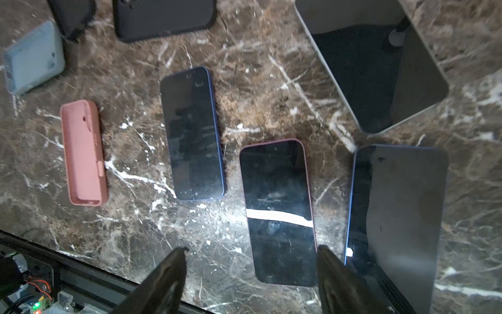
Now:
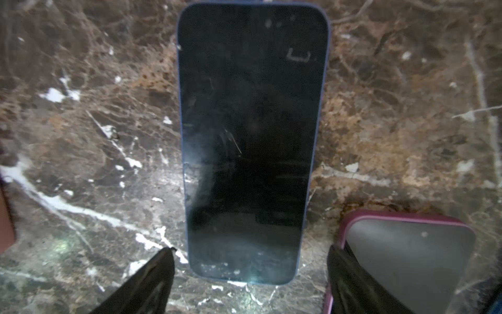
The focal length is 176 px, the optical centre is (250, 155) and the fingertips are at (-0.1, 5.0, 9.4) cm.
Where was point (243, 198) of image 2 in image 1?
[191, 150]
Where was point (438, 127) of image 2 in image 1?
[272, 96]
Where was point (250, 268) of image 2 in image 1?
[201, 190]
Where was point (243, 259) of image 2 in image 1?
[197, 185]
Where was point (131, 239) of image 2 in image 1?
[152, 188]
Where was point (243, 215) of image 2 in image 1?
[193, 160]
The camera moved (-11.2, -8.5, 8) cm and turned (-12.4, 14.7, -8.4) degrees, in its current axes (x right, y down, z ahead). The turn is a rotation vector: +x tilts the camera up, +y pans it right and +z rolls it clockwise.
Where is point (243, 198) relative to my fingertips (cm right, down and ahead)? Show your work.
Match in image 1: (191, 150)
Lens distortion: small
With the camera's turn undone = (191, 150) rotated by (12.4, -14.7, 8.4) degrees = (136, 94)
Parallax in x = 136 - 243 = -107 px
Pixels from centre = 136 - 250 = -114 px
Depth = (focal length * move right - pixels from centre * move ahead) / parallax = (176 * (-11.2) - (-114) * 8) / (-107) = (-1971.2 - (-912)) / (-107) = -1059.2 / (-107) = 9.9 cm
Right of the camera: about -0.4 cm
Down from the camera: about 2.2 cm
Offset = (right, down, depth) - fingertips = (-0.4, 2.2, 9.9) - (-0.1, 5.0, 9.4) = (-0.3, -2.8, 0.5) cm
Is that point where the fingertips would close? no
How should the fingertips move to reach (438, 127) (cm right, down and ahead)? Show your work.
Match in image 1: (272, 96)
Lens distortion: small
With the camera's turn undone = (272, 96) rotated by (12.4, -14.7, 8.4) degrees = (239, 51)
Parallax in x = 239 - 438 = -199 px
Pixels from centre = 239 - 250 = -11 px
Depth = (focal length * move right - pixels from centre * move ahead) / parallax = (176 * (-11.2) - (-11) * 8) / (-199) = (-1971.2 - (-88)) / (-199) = -1883.2 / (-199) = 9.5 cm
Right of the camera = (x - centre x) * depth / focal length = (438 - 250) * 9.5 / 176 = 10.1 cm
Down from the camera = (y - centre y) * depth / focal length = (127 - 155) * 9.5 / 176 = -1.5 cm
Offset = (right, down, depth) - fingertips = (10.1, -1.5, 9.5) - (-0.1, 5.0, 9.4) = (10.2, -6.5, 0.1) cm
Is that point where the fingertips would close? no
